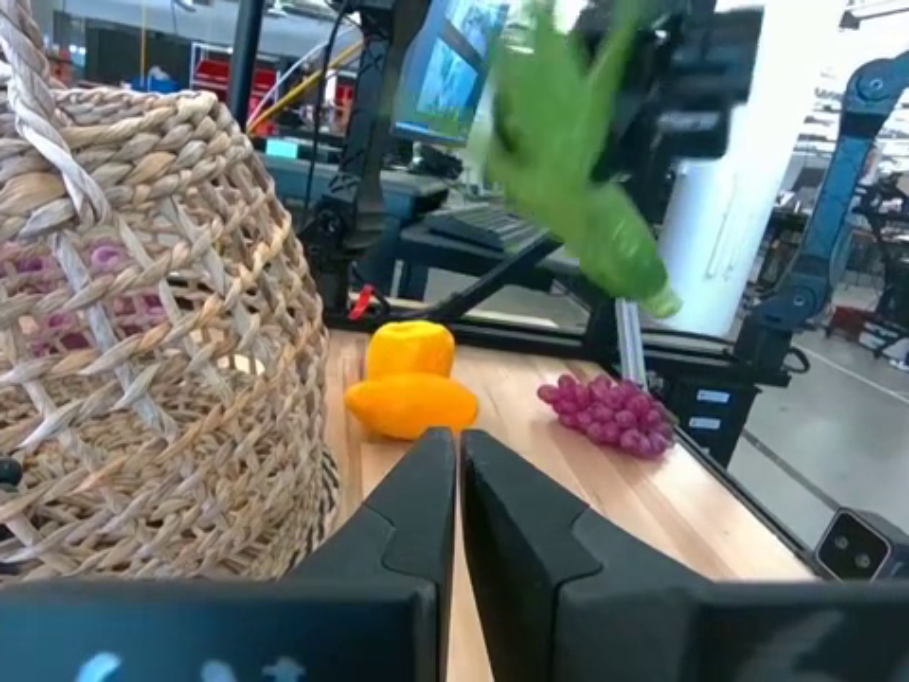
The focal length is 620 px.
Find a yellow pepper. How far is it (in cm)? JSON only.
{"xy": [383, 408], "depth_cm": 42.1}
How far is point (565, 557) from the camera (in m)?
0.062
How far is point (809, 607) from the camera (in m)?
0.034
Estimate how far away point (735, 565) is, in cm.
35.8
